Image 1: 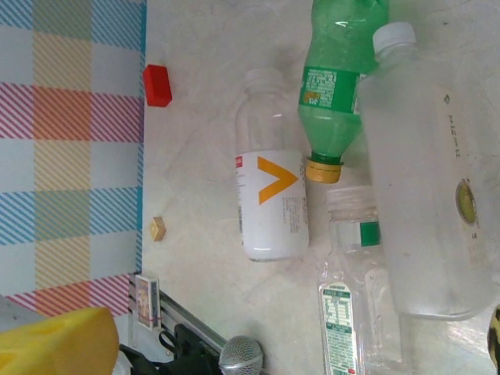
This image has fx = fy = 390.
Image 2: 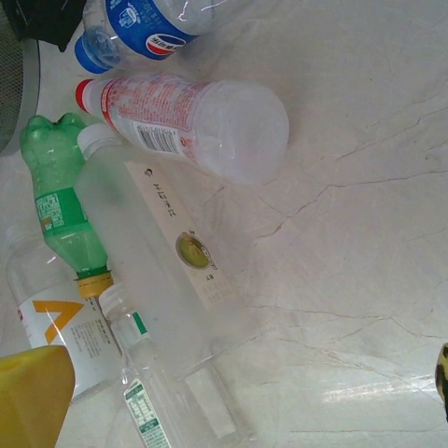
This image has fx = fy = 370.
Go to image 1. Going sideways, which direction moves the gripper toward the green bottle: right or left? right
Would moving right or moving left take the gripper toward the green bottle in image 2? left
